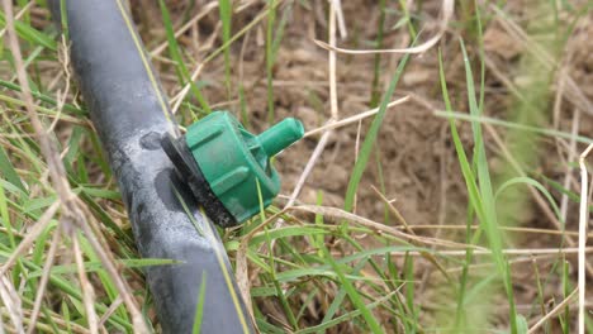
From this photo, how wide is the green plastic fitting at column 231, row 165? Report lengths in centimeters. 2.6 centimeters.
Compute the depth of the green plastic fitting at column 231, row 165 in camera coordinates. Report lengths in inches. 11.5 inches.
